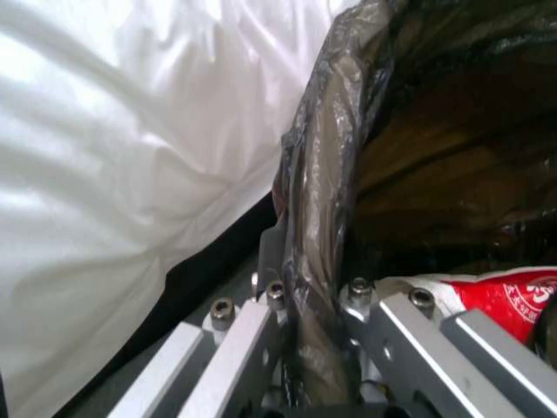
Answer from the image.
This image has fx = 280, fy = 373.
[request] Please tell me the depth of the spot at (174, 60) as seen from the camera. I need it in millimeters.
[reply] 245
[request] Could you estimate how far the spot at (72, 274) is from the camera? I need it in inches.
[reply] 9
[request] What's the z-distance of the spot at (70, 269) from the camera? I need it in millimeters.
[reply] 234
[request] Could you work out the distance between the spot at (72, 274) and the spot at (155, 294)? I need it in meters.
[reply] 0.09
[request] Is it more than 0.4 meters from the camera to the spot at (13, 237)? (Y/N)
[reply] N
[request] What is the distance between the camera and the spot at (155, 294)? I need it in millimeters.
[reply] 319
